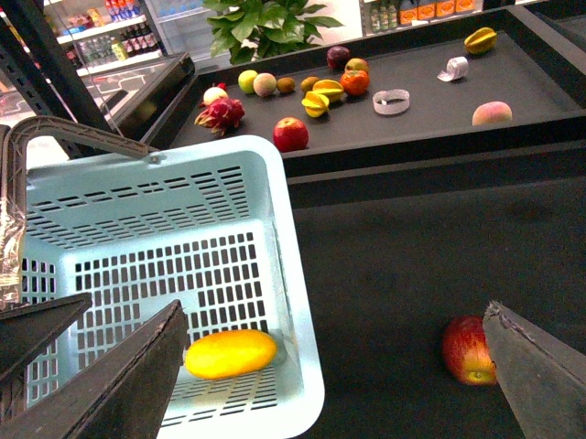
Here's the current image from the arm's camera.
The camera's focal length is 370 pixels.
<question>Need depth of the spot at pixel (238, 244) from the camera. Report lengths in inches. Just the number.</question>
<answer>21.5</answer>
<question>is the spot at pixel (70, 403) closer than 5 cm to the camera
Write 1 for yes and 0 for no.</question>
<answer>0</answer>
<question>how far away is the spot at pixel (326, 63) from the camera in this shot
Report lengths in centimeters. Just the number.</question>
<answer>136.2</answer>
